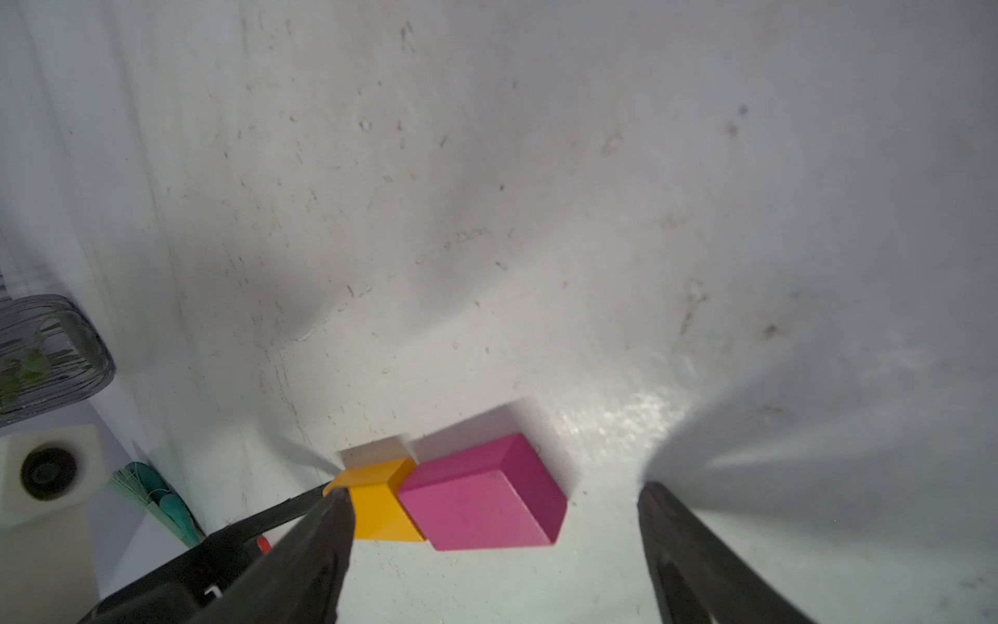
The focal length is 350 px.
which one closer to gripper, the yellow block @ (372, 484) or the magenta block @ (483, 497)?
magenta block
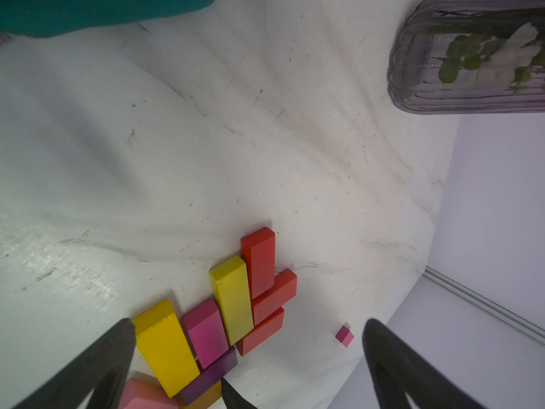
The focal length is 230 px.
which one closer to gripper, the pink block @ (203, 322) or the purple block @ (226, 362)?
pink block
